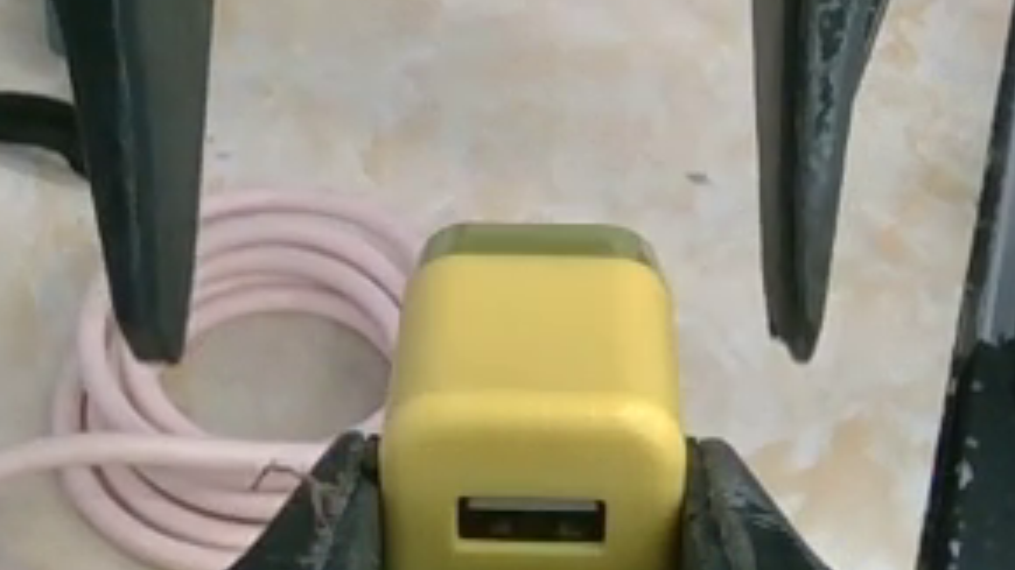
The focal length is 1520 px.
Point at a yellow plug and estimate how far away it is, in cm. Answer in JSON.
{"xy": [537, 438], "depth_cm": 12.3}
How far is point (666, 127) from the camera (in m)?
0.47
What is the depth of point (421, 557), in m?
0.12
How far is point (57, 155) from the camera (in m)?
0.43
